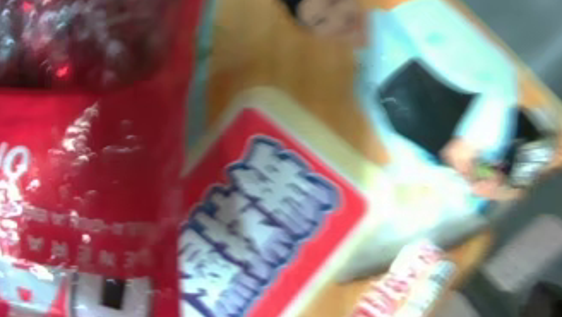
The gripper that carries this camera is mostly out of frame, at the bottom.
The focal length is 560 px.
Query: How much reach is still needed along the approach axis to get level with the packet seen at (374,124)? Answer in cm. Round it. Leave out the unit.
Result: 6
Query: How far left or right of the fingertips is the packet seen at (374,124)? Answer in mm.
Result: right by 36
